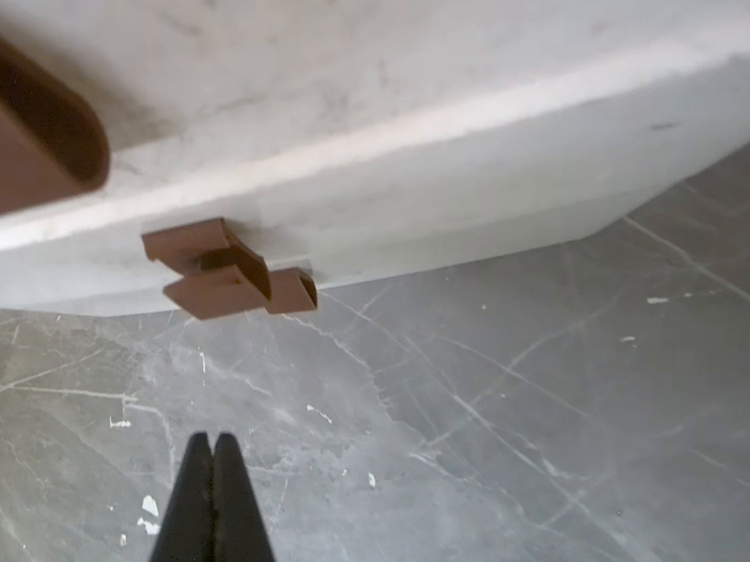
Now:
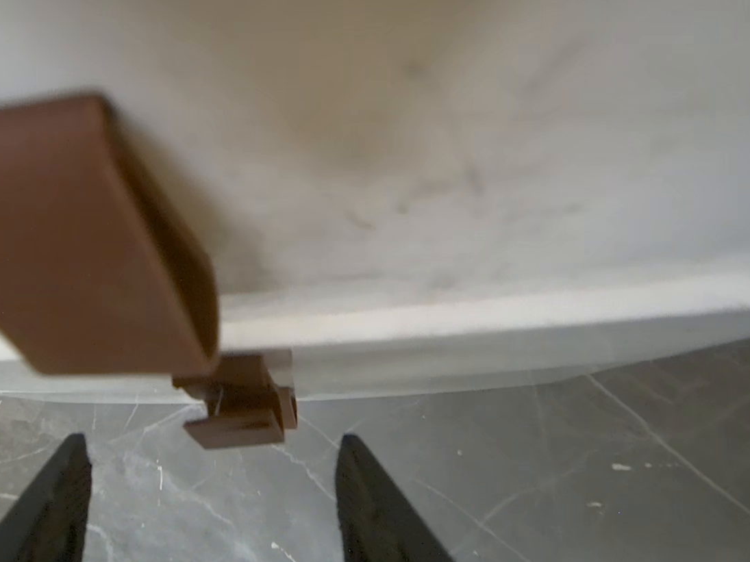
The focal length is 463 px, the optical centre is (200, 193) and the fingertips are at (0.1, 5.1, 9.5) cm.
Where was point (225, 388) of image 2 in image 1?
[202, 259]
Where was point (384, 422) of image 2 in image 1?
[406, 289]
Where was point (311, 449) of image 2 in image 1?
[338, 321]
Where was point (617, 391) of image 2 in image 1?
[654, 227]
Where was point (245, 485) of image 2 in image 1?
[279, 360]
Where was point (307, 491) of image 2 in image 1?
[336, 358]
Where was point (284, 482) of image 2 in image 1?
[314, 353]
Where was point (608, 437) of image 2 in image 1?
[644, 272]
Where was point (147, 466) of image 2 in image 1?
[190, 354]
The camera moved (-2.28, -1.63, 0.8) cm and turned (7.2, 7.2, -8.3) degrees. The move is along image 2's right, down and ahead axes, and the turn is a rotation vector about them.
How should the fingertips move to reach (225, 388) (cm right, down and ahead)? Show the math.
Same point in image 1: (202, 259)
Lens distortion: small
Without the rotation = (202, 259) rotated by (-7.2, -7.2, 8.3) degrees = (129, 316)
Parallax in x = 129 − 225 = -96 px
Pixels from centre = 129 − 200 = -71 px
Depth = (focal length × move right − pixels from centre × move ahead) / parallax = (463 × (-2.28) − (-71) × 0.8) / (-96) = (-1055.64 − (-56.8)) / (-96) = -998.84 / (-96) = 10.4 cm
Right of the camera ≈ 0.6 cm
Down from the camera ≈ 4.1 cm
From the fingertips = (right, down, depth) − fingertips = (0.6, 4.1, 10.4) − (0.1, 5.1, 9.5) = (0.5, -1.0, 0.9) cm
Would the fingertips close on that exact spot? maybe
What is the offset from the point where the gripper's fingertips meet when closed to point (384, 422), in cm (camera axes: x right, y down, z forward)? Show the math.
Same point in image 1: (406, 289)
Lens distortion: small
Without the rotation = (406, 289) rotated by (-7.2, -7.2, 8.3) degrees = (326, 371)
Parallax in x = 326 − 384 = -58 px
Pixels from centre = 326 − 200 = 126 px
Depth = (focal length × move right − pixels from centre × move ahead) / parallax = (463 × (-2.28) − 126 × 0.8) / (-58) = (-1055.64 − 100.8) / (-58) = -1156.44 / (-58) = 19.9 cm
Right of the camera ≈ 8.0 cm
Down from the camera ≈ 9.2 cm
From the fingertips = (right, down, depth) − fingertips = (8.0, 9.2, 19.9) − (0.1, 5.1, 9.5) = (7.9, 4.1, 10.4) cm
Would the fingertips close on that exact spot? no
